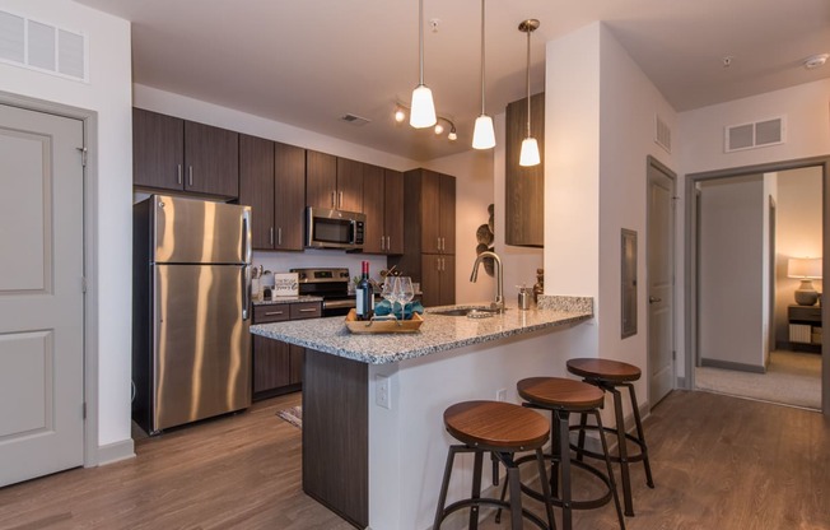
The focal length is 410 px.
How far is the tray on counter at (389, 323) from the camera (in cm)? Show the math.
Edges: (344, 321), (421, 325)
Actual size ≈ 33.0 cm
Size in pixels = √((421 − 344)² + (325 − 321)²) = 77 px
Distance = focal length × actual size / size in pixels = 410 × 33.0 / 77 = 175.7 cm
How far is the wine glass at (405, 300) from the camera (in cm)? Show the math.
Edges: (404, 276), (405, 317)
Actual size ≈ 19.0 cm
Size in pixels = √((405 − 404)² + (317 − 276)²) = 41 px
Distance = focal length × actual size / size in pixels = 410 × 19.0 / 41 = 190.0 cm
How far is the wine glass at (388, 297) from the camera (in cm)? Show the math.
Edges: (392, 275), (391, 315)
Actual size ≈ 18.4 cm
Size in pixels = √((392 − 391)² + (315 − 275)²) = 40 px
Distance = focal length × actual size / size in pixels = 410 × 18.4 / 40 = 188.6 cm
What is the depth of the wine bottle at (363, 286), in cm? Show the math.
Edges: (364, 260), (364, 320)
Actual size ≈ 27.1 cm
Size in pixels = 320 − 260 = 60 px
Distance = focal length × actual size / size in pixels = 410 × 27.1 / 60 = 185.2 cm
